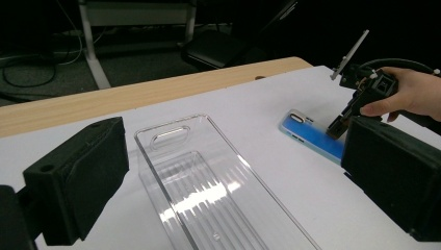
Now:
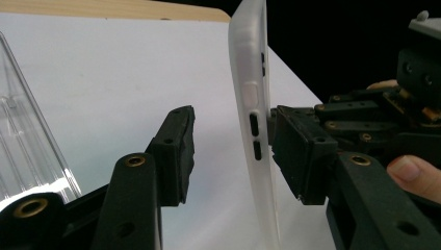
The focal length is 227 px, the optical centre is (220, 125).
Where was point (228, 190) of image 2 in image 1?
[349, 206]
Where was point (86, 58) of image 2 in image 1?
[226, 118]
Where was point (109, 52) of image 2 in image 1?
[236, 111]
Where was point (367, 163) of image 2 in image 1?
on the gripper
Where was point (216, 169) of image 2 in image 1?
[335, 190]
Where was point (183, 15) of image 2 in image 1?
[270, 69]
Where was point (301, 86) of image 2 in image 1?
hidden
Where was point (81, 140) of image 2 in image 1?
[241, 173]
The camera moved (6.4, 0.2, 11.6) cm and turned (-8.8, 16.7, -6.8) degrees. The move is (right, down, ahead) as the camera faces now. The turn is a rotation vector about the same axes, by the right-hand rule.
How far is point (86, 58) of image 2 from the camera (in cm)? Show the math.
Match in image 1: (226, 118)
Lens distortion: small
Corrected for the turn = (226, 118) rotated by (8.8, -16.7, 6.8) degrees = (161, 78)
Shift in x = 161 − 86 = 75 px
Pixels from centre = 161 − 220 = -59 px
Depth = (focal length × move right − pixels from centre × move ahead) / shift = (227 × 6.4 − (-59) × 11.6) / 75 = (1452.8 − (-684.4)) / 75 = 2137.2 / 75 = 28.5 cm
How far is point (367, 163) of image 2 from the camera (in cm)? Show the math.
Match in image 1: it moves with the camera, so can't triangulate
Depth ≈ 7.1 cm
